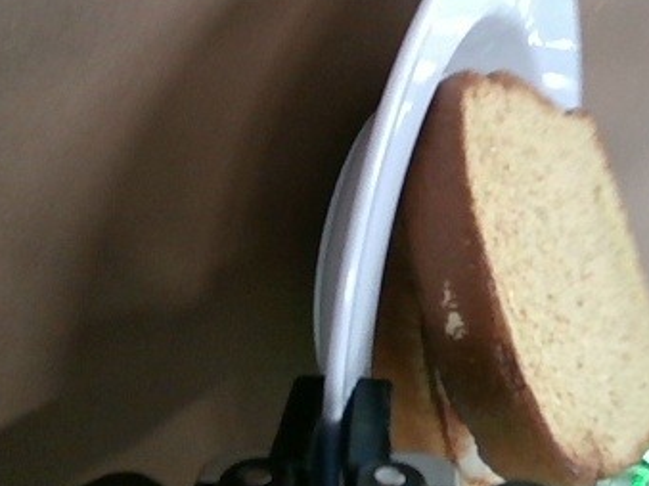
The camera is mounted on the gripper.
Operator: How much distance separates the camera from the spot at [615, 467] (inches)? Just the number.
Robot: 7.5
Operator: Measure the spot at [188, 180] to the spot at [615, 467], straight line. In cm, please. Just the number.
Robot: 12.8
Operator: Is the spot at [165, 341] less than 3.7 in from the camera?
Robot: No.
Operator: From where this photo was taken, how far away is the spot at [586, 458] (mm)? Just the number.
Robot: 178
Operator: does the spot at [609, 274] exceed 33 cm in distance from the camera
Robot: No.
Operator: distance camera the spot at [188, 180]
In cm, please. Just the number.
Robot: 17.2
